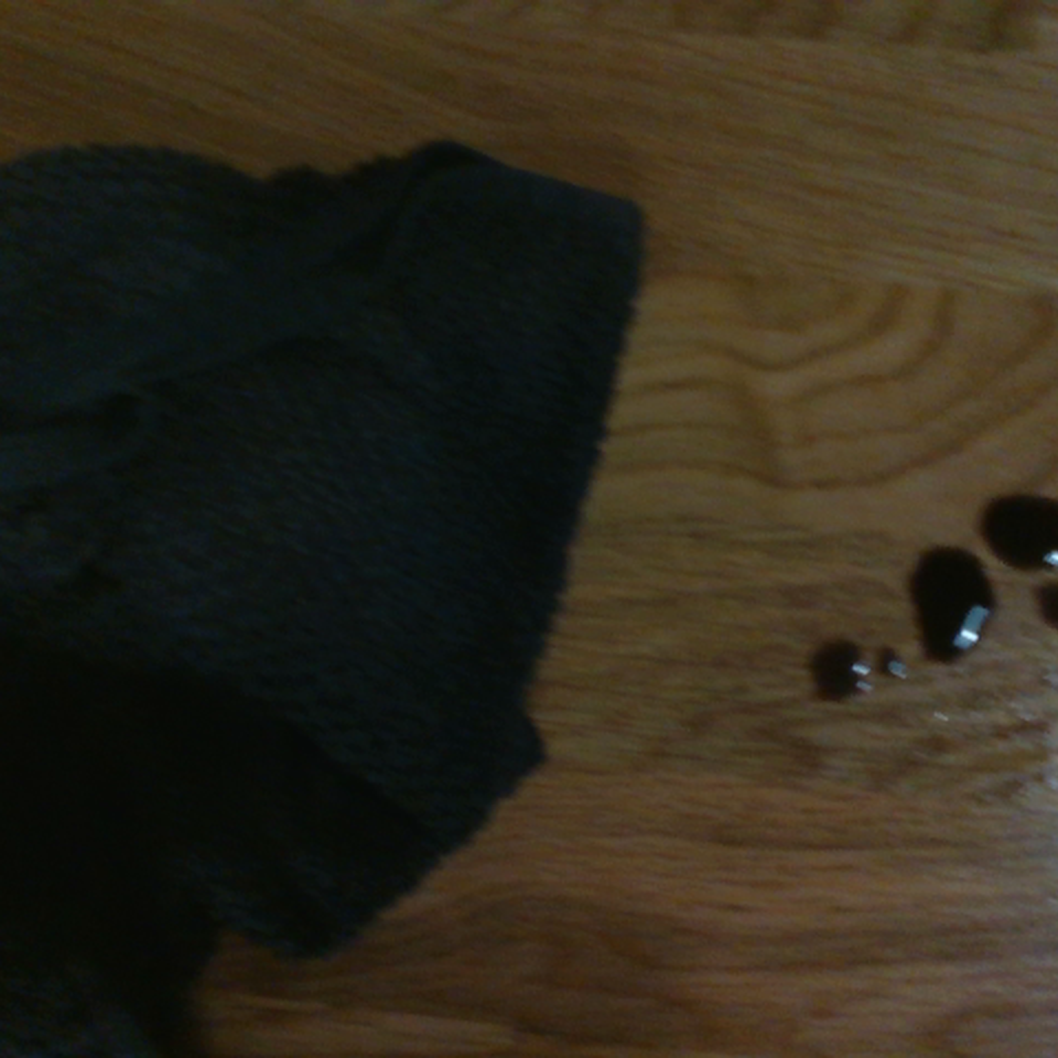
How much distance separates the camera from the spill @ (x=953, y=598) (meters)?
Its depth is about 0.258 meters.
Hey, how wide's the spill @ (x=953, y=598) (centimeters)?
I'd estimate 1.5 centimeters.
